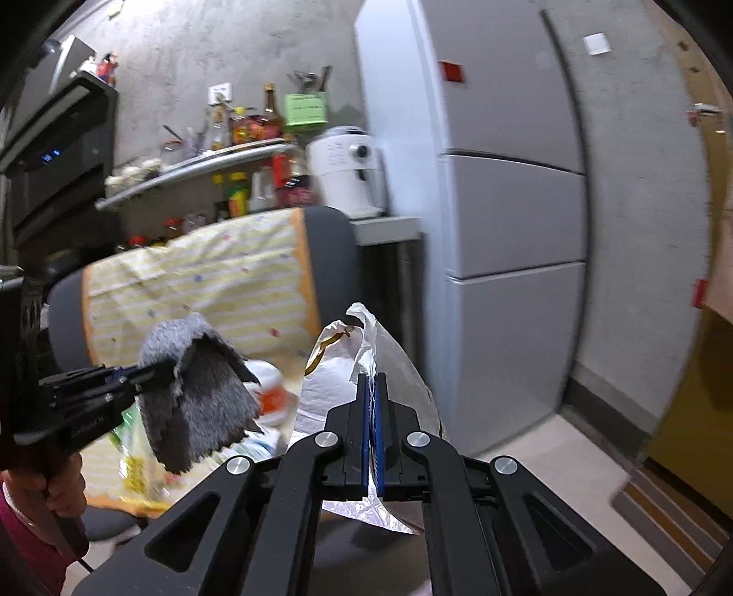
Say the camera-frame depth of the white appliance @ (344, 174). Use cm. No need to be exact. Around 76 centimetres.
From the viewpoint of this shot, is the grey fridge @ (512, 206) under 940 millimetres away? yes
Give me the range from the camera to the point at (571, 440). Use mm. 758 millimetres from the camera.
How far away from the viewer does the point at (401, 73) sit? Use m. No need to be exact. Depth: 0.55 metres.
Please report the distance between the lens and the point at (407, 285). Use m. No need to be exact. Roughly 0.72 metres from the viewpoint.
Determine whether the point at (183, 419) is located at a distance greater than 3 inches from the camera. yes
